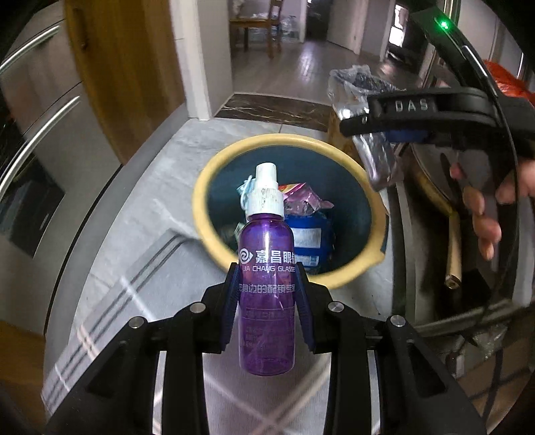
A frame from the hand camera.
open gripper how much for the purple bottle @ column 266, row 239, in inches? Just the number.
1.1
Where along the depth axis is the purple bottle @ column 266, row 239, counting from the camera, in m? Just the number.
0.105
